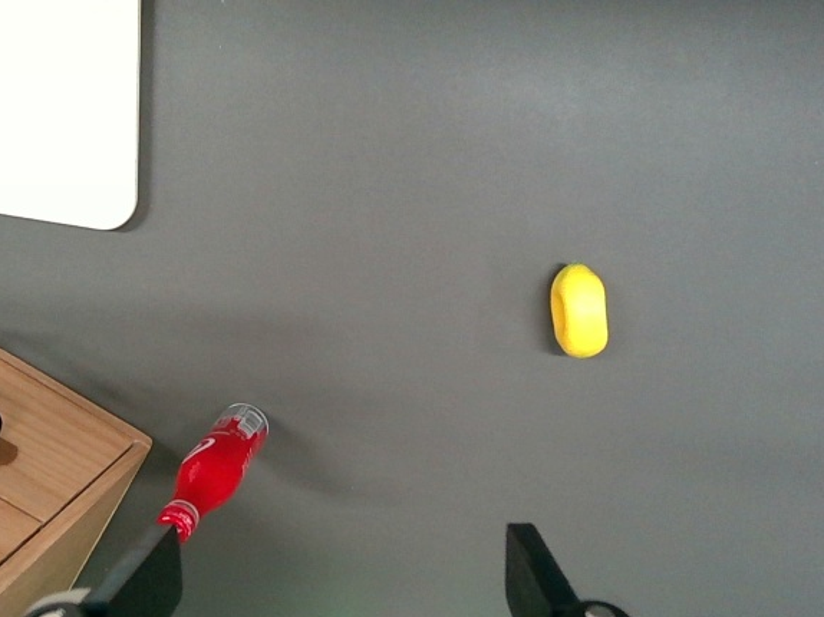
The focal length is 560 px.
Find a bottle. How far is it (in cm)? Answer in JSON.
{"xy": [213, 469], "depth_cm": 46.7}
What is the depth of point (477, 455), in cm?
57.7
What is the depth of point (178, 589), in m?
0.138
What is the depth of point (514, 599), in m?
0.126
